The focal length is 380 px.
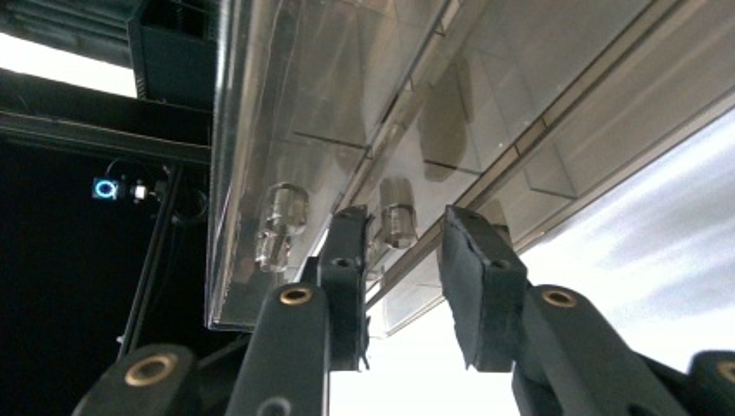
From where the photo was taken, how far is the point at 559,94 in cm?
8.0

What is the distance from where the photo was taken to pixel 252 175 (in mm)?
80

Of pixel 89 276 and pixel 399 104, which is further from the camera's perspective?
pixel 89 276

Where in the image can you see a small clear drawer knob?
[396,219]

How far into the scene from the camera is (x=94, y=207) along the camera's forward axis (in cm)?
136.6

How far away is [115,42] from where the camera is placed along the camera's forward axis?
7.380 feet

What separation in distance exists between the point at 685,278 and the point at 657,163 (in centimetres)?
2.8

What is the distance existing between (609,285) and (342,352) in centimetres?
7.5

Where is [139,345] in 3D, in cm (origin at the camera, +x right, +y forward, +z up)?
(-67.2, 110.5, -40.7)

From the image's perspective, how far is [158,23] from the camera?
4.119 ft

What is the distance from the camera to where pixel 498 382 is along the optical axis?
0.122 metres

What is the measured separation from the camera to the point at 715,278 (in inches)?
3.07

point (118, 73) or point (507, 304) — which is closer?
point (507, 304)

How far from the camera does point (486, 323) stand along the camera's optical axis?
7.1 centimetres

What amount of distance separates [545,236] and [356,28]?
0.279 feet

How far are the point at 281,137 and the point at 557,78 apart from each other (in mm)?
57

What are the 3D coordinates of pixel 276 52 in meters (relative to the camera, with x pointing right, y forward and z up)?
(-0.017, 0.069, 0.029)

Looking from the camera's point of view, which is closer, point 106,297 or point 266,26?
point 266,26
